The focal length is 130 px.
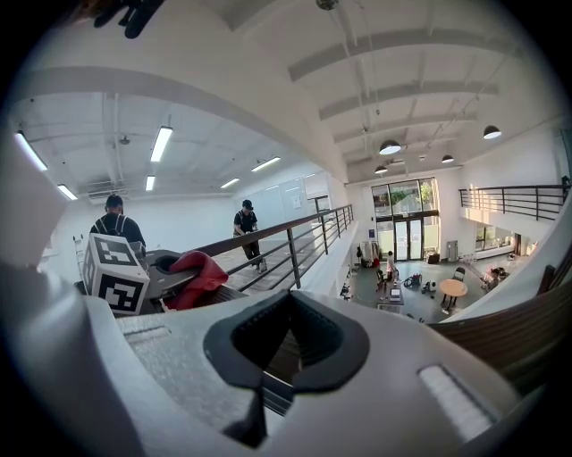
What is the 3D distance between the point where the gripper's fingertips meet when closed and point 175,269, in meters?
0.22

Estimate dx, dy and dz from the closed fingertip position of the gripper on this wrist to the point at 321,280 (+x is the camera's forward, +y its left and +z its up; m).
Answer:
(1.791, -0.458, -0.764)

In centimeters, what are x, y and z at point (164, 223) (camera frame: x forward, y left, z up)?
(438.8, 519.9, 9.1)

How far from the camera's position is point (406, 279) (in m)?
4.57

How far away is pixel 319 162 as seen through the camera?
2.90m

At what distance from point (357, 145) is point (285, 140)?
467.3cm

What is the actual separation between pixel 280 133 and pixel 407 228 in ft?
25.61

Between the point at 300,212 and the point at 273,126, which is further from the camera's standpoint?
the point at 300,212

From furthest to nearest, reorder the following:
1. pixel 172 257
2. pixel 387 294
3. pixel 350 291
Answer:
pixel 350 291
pixel 387 294
pixel 172 257

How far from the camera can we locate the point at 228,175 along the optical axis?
6020 mm

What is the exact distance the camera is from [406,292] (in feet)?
13.18

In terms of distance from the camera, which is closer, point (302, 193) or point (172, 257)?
point (172, 257)

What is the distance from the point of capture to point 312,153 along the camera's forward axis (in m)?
2.31

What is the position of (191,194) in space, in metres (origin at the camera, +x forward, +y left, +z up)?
(5.098, 4.370, 1.399)

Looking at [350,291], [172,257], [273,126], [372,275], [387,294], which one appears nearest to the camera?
[172,257]

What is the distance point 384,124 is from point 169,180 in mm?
8214

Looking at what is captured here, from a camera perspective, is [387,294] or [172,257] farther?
[387,294]

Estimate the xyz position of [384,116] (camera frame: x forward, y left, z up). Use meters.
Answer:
(2.946, -2.869, 3.353)

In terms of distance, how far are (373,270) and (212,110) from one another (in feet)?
25.97

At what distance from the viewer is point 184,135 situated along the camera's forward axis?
8.536ft

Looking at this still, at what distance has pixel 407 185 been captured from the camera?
18.135 ft

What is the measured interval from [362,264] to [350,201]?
11.795 feet

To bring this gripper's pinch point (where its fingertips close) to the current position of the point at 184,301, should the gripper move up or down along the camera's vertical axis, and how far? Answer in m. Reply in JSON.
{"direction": "down", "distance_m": 0.074}

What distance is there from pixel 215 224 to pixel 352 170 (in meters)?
7.63

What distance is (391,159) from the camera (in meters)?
4.68

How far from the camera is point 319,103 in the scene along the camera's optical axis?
2708 millimetres

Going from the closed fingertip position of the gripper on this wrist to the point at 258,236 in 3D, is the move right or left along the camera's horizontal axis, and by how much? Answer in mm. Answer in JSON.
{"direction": "left", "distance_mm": 292}
